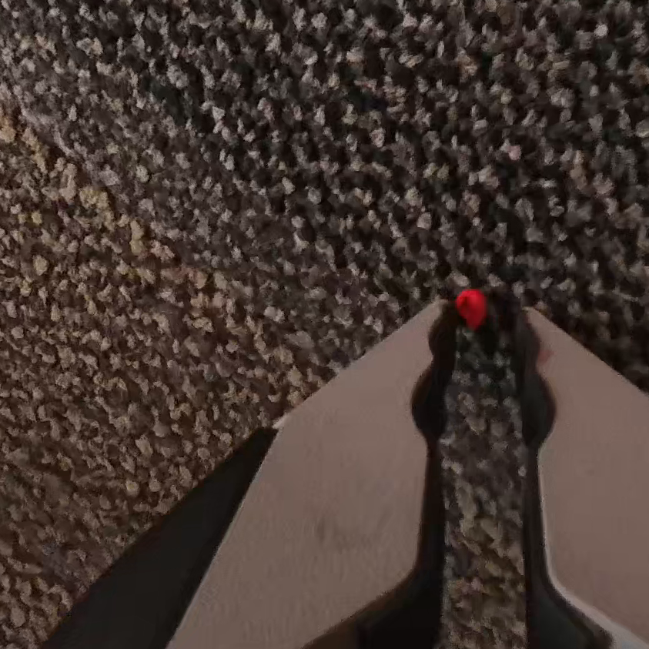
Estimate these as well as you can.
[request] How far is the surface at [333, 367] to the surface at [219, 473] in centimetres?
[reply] approx. 7.7 cm
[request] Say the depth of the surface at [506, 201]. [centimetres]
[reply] approx. 14.2 cm
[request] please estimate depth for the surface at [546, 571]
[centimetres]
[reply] approx. 6.5 cm
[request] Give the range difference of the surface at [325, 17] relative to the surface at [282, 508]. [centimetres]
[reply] approx. 6.7 cm
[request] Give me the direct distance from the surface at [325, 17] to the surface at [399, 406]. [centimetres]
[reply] approx. 9.8 cm
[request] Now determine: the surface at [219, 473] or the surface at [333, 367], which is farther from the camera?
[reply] the surface at [333, 367]
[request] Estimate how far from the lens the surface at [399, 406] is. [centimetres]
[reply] approx. 9.8 cm
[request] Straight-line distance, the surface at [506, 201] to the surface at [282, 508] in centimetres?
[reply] approx. 9.3 cm
